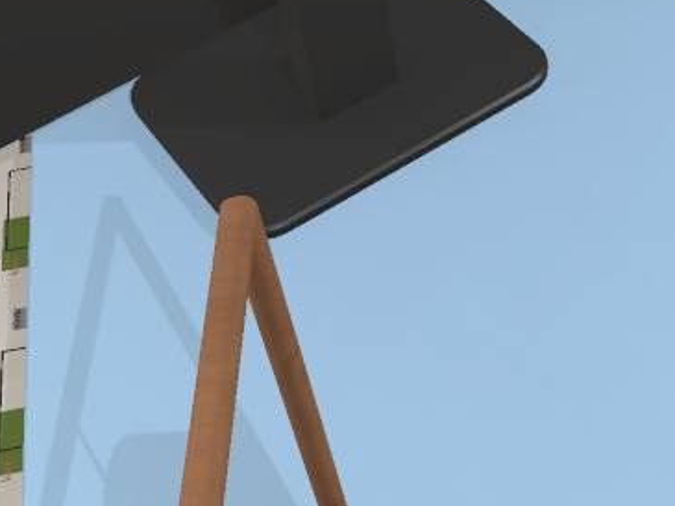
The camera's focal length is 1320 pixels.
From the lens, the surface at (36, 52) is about 685 mm away.
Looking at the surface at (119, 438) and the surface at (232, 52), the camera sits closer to the surface at (119, 438).
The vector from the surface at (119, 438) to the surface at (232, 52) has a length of 280 mm.
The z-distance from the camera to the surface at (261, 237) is 335 mm.
